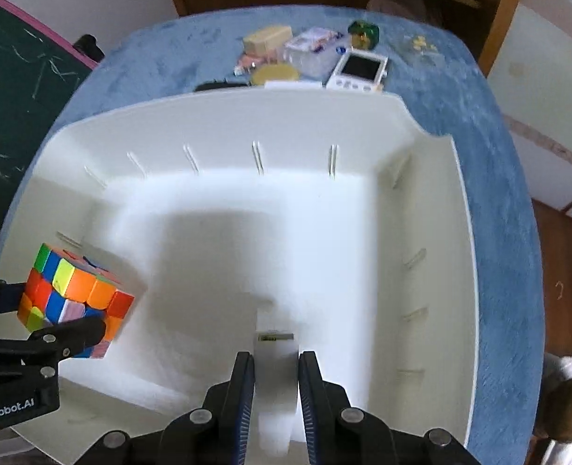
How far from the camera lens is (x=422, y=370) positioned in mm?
139

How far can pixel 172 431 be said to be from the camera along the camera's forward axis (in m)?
0.060

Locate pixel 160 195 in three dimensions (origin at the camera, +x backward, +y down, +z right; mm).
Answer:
(-243, -37, -112)

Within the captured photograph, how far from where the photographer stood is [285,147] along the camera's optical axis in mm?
214

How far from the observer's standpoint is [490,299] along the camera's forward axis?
18.1cm

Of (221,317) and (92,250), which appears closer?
(221,317)

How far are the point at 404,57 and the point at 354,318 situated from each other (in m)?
0.345

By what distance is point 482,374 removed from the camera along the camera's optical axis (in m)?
0.158

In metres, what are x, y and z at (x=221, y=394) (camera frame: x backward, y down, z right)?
(-0.086, 0.055, -0.022)

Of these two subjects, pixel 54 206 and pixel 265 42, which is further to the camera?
pixel 265 42

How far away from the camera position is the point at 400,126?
0.575ft

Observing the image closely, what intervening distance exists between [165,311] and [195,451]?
159mm

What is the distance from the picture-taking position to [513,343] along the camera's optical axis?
16.3 centimetres

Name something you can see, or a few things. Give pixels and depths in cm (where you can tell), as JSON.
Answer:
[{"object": "bin", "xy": [436, 217], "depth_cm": 15.5}, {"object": "blue tabletop", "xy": [179, 54], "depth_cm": 35.9}, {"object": "narrow white block", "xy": [275, 391]}, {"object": "tan block", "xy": [267, 38], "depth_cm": 28.2}, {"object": "clear packet", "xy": [312, 44]}, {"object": "cube", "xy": [74, 299], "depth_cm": 13.1}]

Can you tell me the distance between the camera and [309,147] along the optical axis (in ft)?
0.691

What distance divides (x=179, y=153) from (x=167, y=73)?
0.682ft

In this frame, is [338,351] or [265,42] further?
[265,42]

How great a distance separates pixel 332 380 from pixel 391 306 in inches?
2.54
